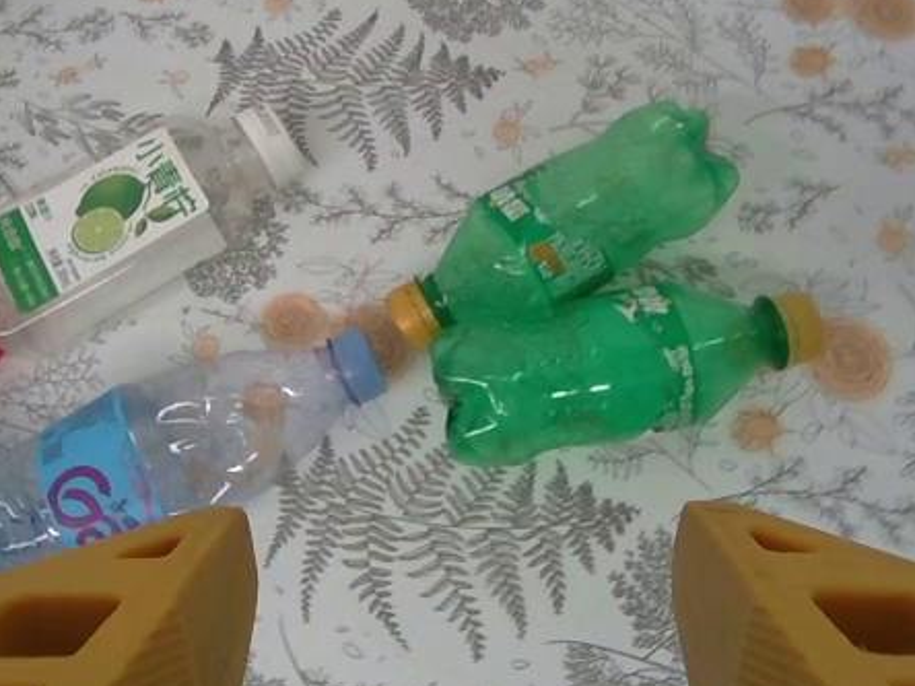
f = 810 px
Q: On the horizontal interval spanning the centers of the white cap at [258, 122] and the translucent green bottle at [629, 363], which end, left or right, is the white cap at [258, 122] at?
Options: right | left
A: left
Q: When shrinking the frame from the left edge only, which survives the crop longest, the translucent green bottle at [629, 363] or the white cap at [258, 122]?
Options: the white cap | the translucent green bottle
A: the translucent green bottle
